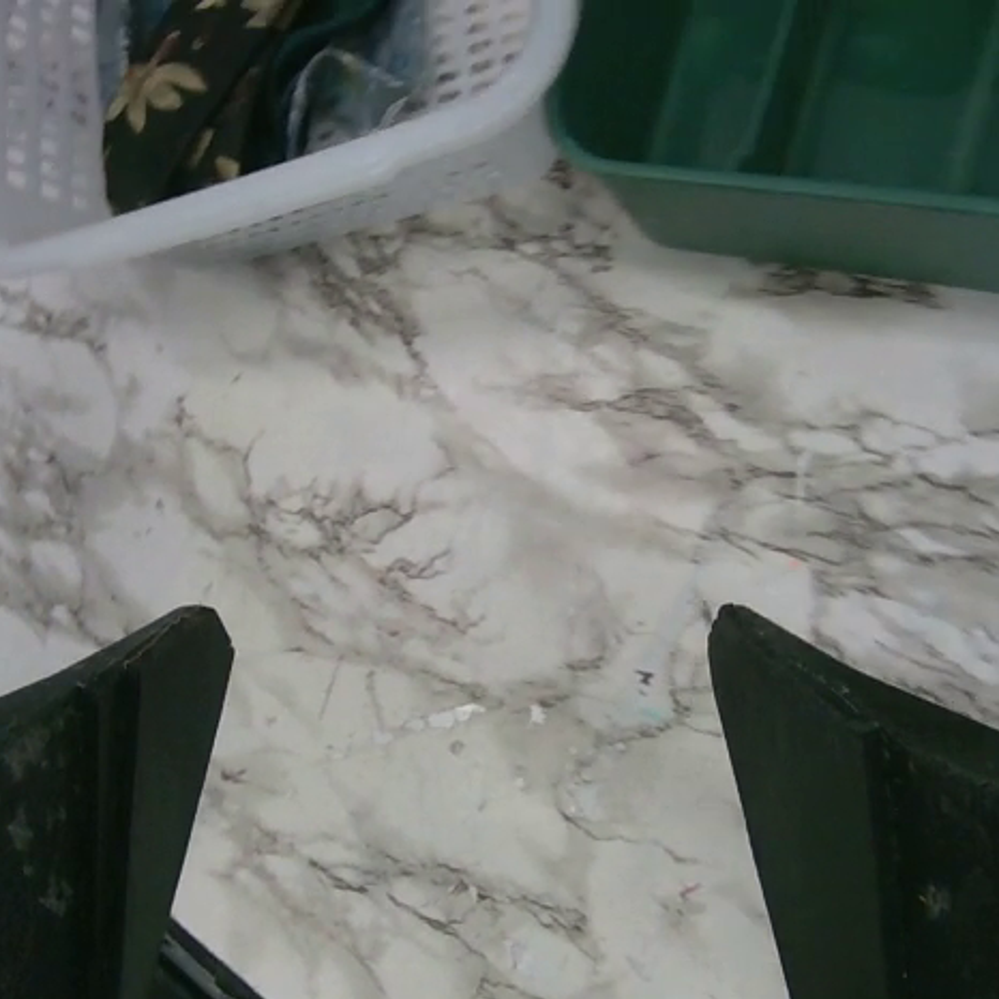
The fingertips would draw level with the green plastic compartment tray at 982,144 after a forward move of 200 mm.
Along where the gripper points, the separation between its tips and the white basket at 28,112 is 290 mm.
Compared with the fingertips, the white basket at 28,112 sits off to the side by 197 mm to the left.
With respect to the fingers, the green plastic compartment tray at 982,144 is located on the right.
